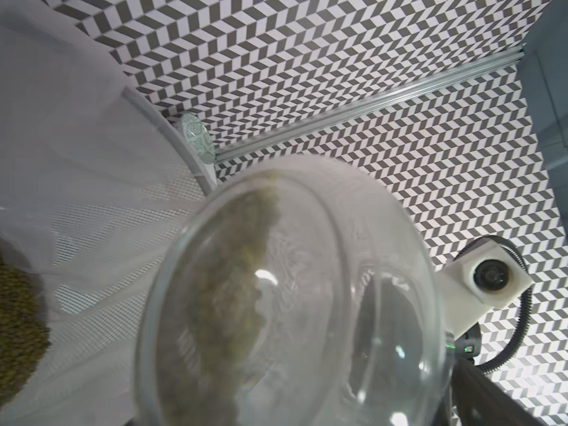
**checking depth order, the spot at (87, 306) or the spot at (353, 28) nearer the camera? Tell me briefly.**
the spot at (87, 306)

**How much extra depth does the spot at (558, 231) have over the spot at (203, 368)? Tell me briefly.**
Roughly 461 millimetres farther from the camera.

**depth of the spot at (421, 179)
Tell me briefly.**
About 656 millimetres from the camera.

